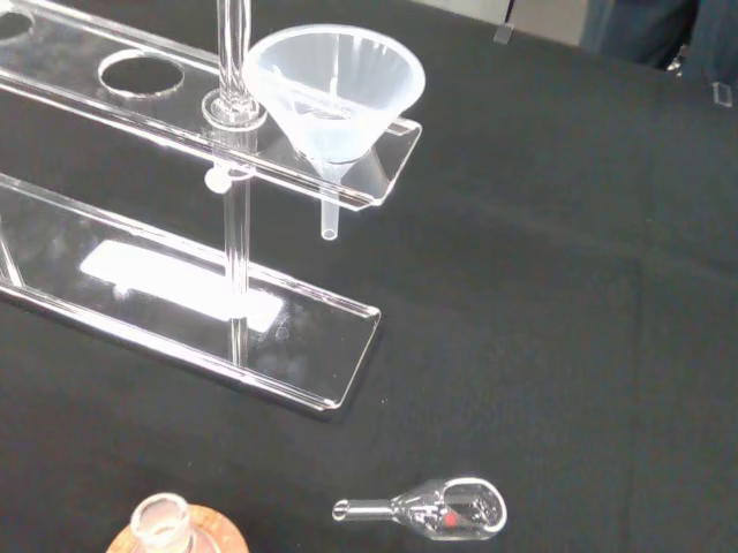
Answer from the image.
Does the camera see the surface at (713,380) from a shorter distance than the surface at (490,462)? No.
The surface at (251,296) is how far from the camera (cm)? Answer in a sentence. That's 54.0 cm.
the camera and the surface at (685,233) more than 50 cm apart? Yes.
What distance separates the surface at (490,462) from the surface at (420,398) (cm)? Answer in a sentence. That's roughly 6.5 cm.
